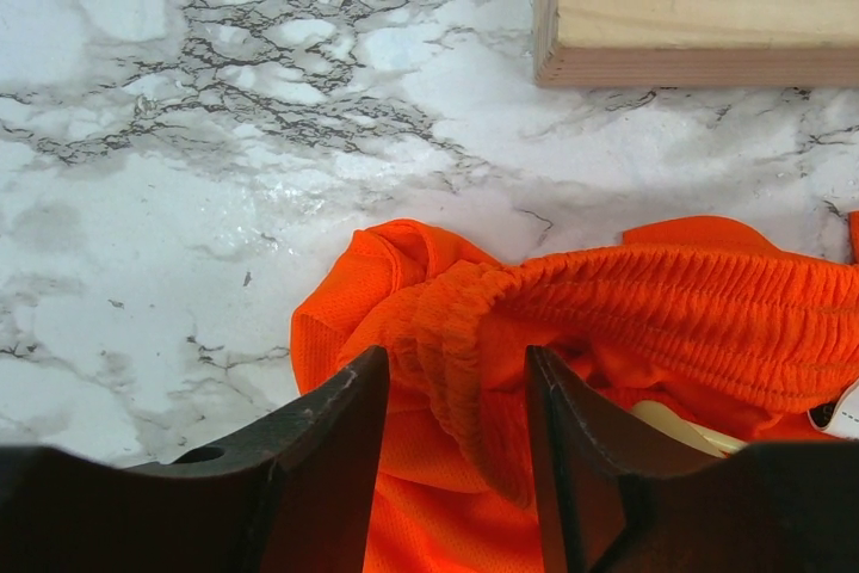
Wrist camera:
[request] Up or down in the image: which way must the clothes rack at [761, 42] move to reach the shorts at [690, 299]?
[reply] down
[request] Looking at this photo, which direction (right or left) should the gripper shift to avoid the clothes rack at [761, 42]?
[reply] left
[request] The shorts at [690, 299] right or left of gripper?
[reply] right
